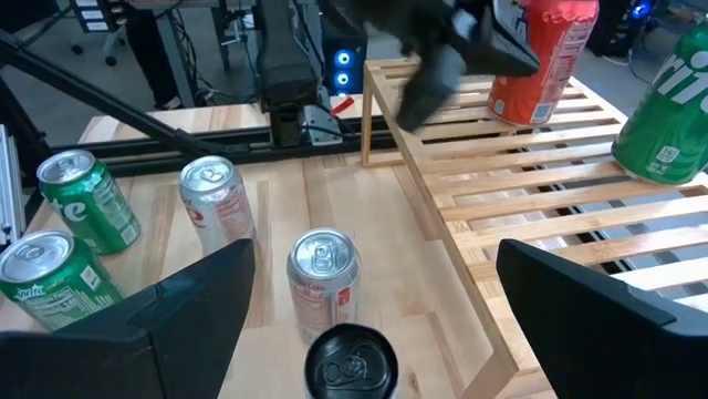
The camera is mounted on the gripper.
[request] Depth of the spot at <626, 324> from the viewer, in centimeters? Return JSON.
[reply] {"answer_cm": 6.4}
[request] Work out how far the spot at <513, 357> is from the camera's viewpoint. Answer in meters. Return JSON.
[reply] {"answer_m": 0.201}
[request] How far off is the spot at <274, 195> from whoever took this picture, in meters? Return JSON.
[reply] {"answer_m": 0.528}
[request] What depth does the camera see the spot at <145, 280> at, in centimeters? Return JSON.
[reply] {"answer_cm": 42.2}
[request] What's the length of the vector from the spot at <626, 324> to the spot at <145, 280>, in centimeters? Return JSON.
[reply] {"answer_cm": 46.9}
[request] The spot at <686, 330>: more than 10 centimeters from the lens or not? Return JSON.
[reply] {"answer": false}
